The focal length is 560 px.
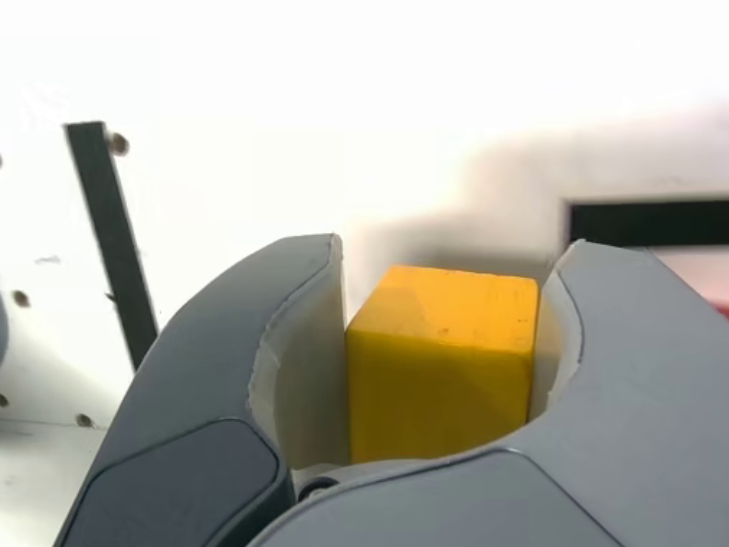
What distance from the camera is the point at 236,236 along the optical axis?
0.225m

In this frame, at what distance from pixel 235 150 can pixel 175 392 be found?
5.89 inches

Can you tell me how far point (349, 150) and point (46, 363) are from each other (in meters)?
0.191

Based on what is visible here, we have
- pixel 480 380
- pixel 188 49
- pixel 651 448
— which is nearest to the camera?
pixel 651 448

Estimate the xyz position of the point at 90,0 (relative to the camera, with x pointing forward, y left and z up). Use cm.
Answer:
(20.3, 10.1, 10.0)

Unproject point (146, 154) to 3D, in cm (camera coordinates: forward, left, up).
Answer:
(22.0, 8.7, 4.7)

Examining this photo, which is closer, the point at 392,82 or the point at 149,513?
the point at 149,513

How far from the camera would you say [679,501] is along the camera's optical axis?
0.186 feet

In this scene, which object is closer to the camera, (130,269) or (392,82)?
(392,82)

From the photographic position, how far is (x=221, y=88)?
0.205 m

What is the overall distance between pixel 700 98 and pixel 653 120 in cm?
1.4

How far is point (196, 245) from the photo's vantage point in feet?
0.755

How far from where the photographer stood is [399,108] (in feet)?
0.638

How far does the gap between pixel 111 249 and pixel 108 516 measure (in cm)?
19.8

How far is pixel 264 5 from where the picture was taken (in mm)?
192

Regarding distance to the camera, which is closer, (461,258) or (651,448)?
(651,448)

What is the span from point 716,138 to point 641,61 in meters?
0.034

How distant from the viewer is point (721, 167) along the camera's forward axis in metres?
0.181

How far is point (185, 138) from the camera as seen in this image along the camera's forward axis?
0.704 ft

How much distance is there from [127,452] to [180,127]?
6.63 inches

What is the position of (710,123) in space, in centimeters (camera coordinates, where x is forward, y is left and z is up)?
(17.7, -10.6, 4.6)

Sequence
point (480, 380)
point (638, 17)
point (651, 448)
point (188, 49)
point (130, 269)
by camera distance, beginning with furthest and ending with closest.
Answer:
point (130, 269) → point (188, 49) → point (638, 17) → point (480, 380) → point (651, 448)

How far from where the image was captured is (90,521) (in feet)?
0.204
